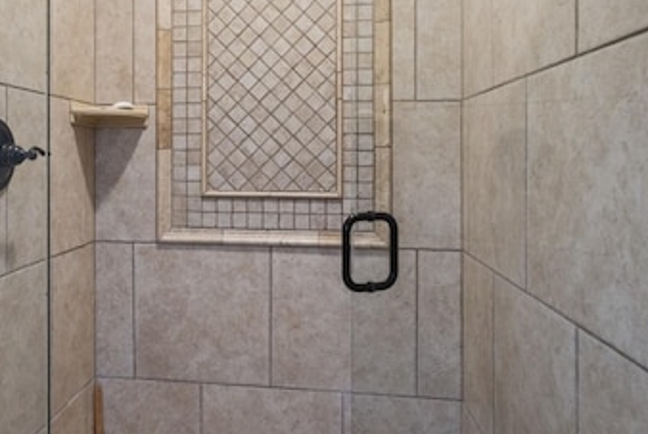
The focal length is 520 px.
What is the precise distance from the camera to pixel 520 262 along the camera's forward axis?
1.09m

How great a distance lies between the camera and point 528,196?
3.40 ft

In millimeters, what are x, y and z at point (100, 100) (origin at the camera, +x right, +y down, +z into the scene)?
(-709, -367, 1521)

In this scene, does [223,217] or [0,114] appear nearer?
[0,114]

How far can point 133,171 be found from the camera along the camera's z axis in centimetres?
155

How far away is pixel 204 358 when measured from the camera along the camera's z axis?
1618 millimetres

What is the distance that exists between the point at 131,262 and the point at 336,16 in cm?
97

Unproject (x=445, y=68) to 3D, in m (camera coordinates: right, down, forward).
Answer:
(0.32, -0.41, 1.44)

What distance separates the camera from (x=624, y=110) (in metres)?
0.74

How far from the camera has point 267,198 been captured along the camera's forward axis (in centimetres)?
156

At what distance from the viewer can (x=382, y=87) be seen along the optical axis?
146 centimetres

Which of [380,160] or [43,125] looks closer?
[43,125]

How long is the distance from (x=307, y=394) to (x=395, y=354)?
32 cm

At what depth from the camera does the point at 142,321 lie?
1603mm

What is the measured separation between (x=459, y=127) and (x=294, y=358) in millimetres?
818

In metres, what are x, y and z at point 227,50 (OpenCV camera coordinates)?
(-0.30, -0.50, 1.50)

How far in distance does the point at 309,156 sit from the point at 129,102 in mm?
583

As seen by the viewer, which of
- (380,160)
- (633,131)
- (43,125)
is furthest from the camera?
(380,160)

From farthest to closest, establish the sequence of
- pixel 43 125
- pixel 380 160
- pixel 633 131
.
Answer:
pixel 380 160 → pixel 43 125 → pixel 633 131

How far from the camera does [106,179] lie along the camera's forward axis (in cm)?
155

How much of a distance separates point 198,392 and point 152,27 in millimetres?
1139

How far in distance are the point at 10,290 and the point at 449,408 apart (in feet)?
3.69

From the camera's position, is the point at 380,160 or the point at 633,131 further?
the point at 380,160
